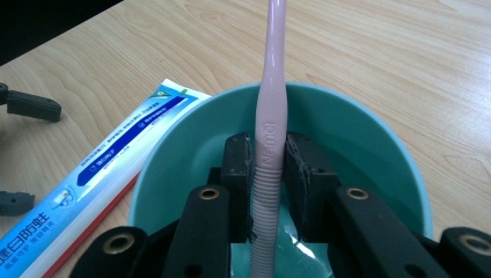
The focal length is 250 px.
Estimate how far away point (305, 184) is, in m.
0.074
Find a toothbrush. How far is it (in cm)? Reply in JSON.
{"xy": [271, 112], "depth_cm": 8.9}
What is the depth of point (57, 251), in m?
0.159
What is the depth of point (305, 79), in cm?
23.5
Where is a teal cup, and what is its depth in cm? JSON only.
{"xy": [364, 148], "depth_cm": 9.5}
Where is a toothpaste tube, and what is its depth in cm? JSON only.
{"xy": [39, 242], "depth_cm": 15.3}
